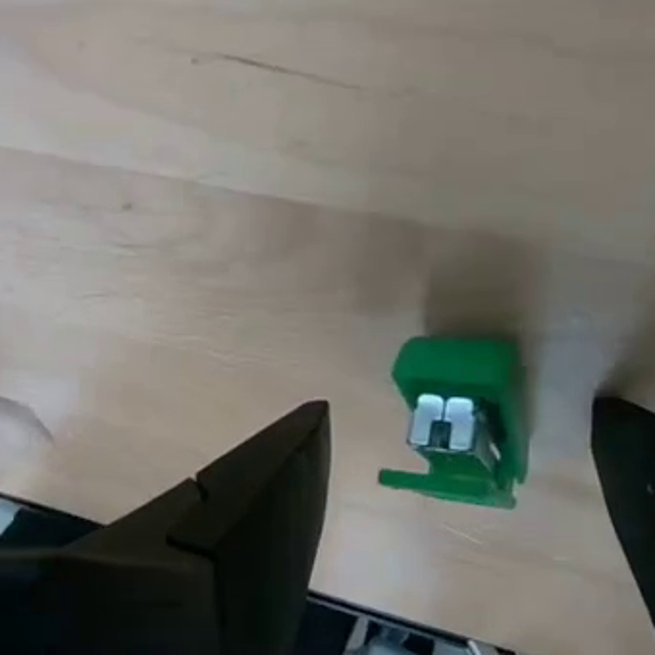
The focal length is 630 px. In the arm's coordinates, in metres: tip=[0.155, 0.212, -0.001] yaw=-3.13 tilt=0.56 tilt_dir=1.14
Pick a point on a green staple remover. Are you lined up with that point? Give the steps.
Green staple remover: at (455, 419)
Where the gripper would land: (462, 423)
Gap right in the image ≈ -0.001 m
Gap up in the image ≈ 0.009 m
Image right, in the arm's axes = (cos(yaw), sin(yaw)) = (cos(-3.13), sin(-3.13)) = (-1.000, -0.012)
Image up, in the arm's axes = (-sin(yaw), cos(yaw)) = (0.012, -1.000)
Move = gap right × image right + gap up × image up = -0.001 × (-1.000, -0.012) + 0.009 × (0.012, -1.000) = (0.001, -0.009) m
Goal = tip + move = (0.155, 0.212) + (0.001, -0.009) = (0.156, 0.203) m
Length of the move = √(0.001² + (-0.009)²) = 0.009 m
Lined up (within 0.02 m)? 0.009 < 0.02, so yes
